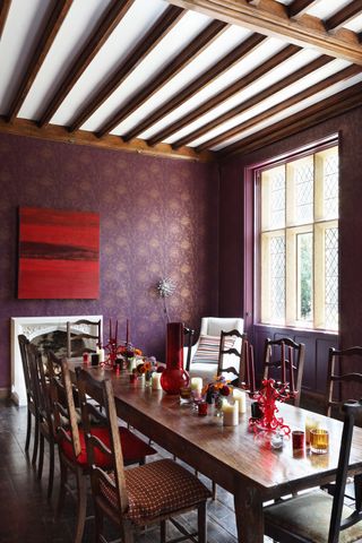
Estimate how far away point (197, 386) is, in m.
2.70
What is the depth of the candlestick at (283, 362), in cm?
247.9
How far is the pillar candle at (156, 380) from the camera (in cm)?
282.8
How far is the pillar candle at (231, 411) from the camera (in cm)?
215.9
